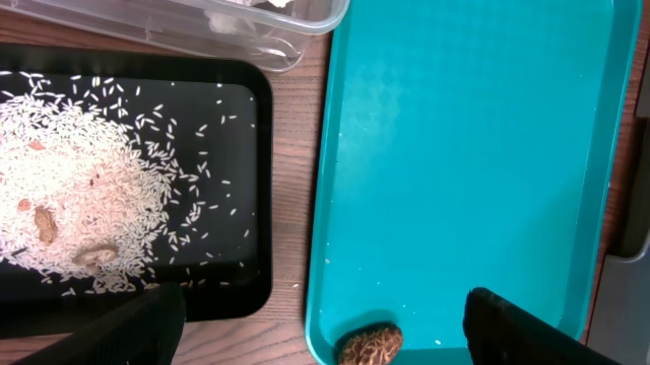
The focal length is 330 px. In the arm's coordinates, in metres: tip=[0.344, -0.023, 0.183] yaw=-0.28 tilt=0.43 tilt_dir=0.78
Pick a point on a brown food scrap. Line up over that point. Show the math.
Brown food scrap: pixel (371, 349)
Where the gripper would land: (275, 204)
Offset right in the picture ≈ 0.079 m
Offset up in the picture ≈ -0.123 m
Picture right, in the arm's axes = (cos(yaw), sin(yaw)) = (cos(-0.28), sin(-0.28)) = (0.961, -0.276)
Picture up, in the arm's axes = (-sin(yaw), cos(yaw)) = (0.276, 0.961)
Move = offset right * picture right + offset up * picture up = 0.079 * (0.961, -0.276) + (-0.123) * (0.276, 0.961) = (0.042, -0.140) m
Goal = tip + move = (0.344, -0.023) + (0.042, -0.140) = (0.386, -0.163) m
Distance to move = sqrt(0.042^2 + (-0.140)^2) = 0.146 m
Lined up to begin with (within 0.02 m)? 0.146 >= 0.02, so no
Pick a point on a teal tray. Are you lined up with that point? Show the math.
Teal tray: pixel (477, 85)
Where the gripper would land: (275, 204)
Offset right in the picture ≈ 0.188 m
Offset up in the picture ≈ 0.109 m
Picture right, in the arm's axes = (cos(yaw), sin(yaw)) = (cos(-0.28), sin(-0.28)) = (0.961, -0.276)
Picture up, in the arm's axes = (-sin(yaw), cos(yaw)) = (0.276, 0.961)
Move = offset right * picture right + offset up * picture up = 0.188 * (0.961, -0.276) + 0.109 * (0.276, 0.961) = (0.211, 0.053) m
Goal = tip + move = (0.344, -0.023) + (0.211, 0.053) = (0.555, 0.030) m
Distance to move = sqrt(0.211^2 + 0.053^2) = 0.218 m
Lined up (within 0.02 m)? 0.218 >= 0.02, so no
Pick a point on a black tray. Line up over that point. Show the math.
Black tray: pixel (39, 312)
Where the gripper would land: (275, 204)
Offset right in the picture ≈ -0.174 m
Offset up in the picture ≈ -0.076 m
Picture right, in the arm's axes = (cos(yaw), sin(yaw)) = (cos(-0.28), sin(-0.28)) = (0.961, -0.276)
Picture up, in the arm's axes = (-sin(yaw), cos(yaw)) = (0.276, 0.961)
Move = offset right * picture right + offset up * picture up = -0.174 * (0.961, -0.276) + (-0.076) * (0.276, 0.961) = (-0.188, -0.025) m
Goal = tip + move = (0.344, -0.023) + (-0.188, -0.025) = (0.156, -0.048) m
Distance to move = sqrt((-0.188)^2 + (-0.025)^2) = 0.190 m
Lined up to begin with (within 0.02 m)? 0.190 >= 0.02, so no
